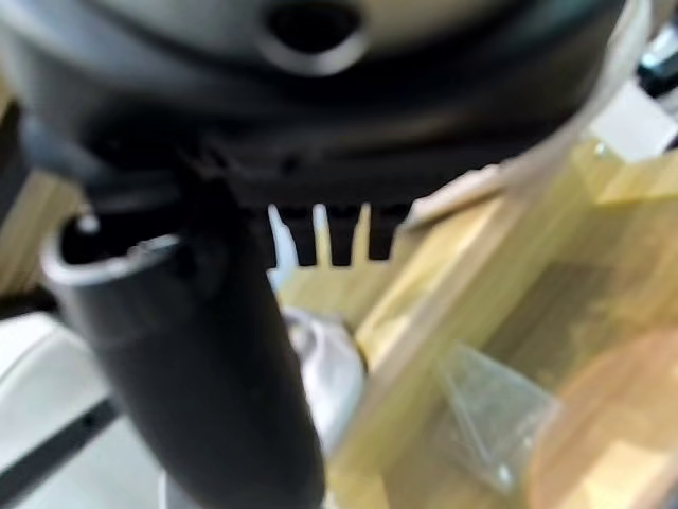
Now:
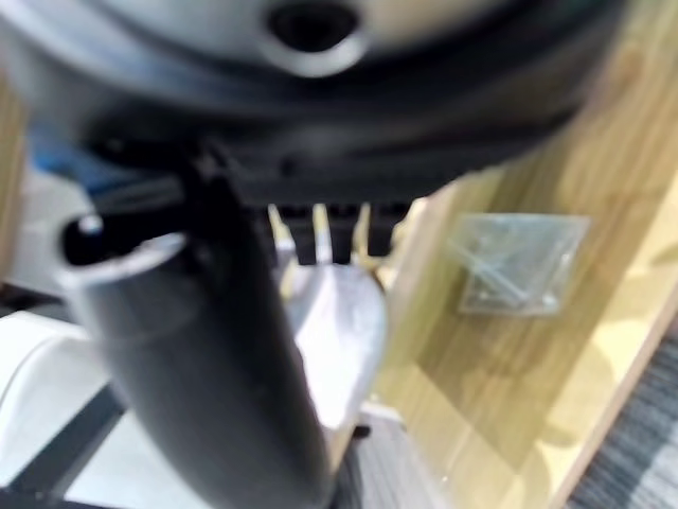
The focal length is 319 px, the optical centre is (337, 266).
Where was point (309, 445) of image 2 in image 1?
on the gripper
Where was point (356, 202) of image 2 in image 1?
on the gripper
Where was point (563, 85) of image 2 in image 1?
on the gripper
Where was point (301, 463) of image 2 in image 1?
on the gripper
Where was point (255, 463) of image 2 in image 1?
on the gripper
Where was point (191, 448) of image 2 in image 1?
on the gripper
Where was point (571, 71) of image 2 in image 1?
on the gripper
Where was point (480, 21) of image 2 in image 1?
on the gripper
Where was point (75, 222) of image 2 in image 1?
on the gripper
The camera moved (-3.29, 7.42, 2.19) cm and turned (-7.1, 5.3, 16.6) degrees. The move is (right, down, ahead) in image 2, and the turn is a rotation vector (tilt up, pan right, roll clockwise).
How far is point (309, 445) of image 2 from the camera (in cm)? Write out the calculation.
Match in image 1: it moves with the camera, so can't triangulate
Depth by eye ~ 8.0 cm
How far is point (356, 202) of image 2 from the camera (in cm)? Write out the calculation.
Match in image 1: it moves with the camera, so can't triangulate
Depth by eye ~ 7.3 cm
